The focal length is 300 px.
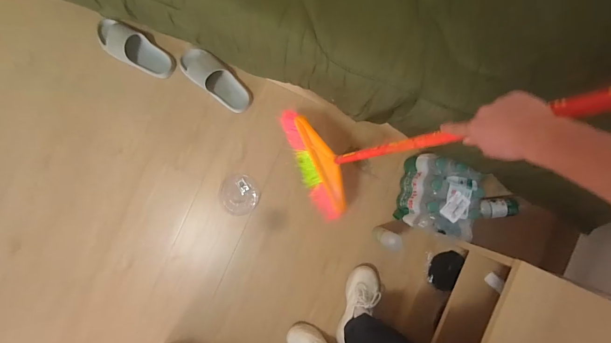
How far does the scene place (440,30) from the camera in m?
0.723

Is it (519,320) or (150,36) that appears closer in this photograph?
(519,320)

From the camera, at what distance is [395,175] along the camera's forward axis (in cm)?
110.8

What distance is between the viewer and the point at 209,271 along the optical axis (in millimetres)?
1105

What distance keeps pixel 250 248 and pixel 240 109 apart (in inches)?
20.23

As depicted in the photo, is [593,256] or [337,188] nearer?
[337,188]

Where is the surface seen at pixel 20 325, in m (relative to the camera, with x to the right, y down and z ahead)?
(-1.130, 0.611, 1.195)

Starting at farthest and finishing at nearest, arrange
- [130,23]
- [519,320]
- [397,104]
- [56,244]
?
1. [56,244]
2. [130,23]
3. [397,104]
4. [519,320]

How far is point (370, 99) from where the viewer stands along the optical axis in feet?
2.579

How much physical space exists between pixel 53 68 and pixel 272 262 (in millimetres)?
1123

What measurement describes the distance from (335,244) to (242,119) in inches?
22.69

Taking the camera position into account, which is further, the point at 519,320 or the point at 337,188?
the point at 337,188

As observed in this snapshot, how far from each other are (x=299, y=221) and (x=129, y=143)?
0.714 meters

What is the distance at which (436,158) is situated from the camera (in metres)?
0.879

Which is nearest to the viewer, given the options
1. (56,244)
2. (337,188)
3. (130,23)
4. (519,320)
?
(519,320)

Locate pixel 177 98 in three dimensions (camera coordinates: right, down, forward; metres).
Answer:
(-0.472, -0.270, 1.116)

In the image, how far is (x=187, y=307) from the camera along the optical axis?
1.115 metres

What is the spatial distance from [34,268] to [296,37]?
1298 millimetres

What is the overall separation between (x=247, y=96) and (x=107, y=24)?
57.5cm

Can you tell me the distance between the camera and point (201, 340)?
1109 mm

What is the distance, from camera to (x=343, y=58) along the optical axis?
0.733 meters

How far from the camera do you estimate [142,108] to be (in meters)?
1.143

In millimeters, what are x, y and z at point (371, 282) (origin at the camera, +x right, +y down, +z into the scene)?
(233, 392, 1063)
